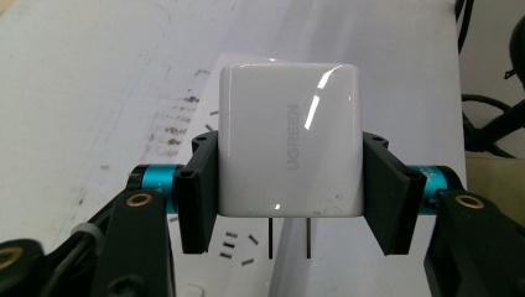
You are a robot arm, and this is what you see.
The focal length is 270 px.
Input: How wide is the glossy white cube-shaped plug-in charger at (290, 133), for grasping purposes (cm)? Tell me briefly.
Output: The glossy white cube-shaped plug-in charger at (290, 133): about 4.1 centimeters.
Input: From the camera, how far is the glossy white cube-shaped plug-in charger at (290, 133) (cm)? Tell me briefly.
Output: Roughly 7.5 centimeters from the viewpoint.
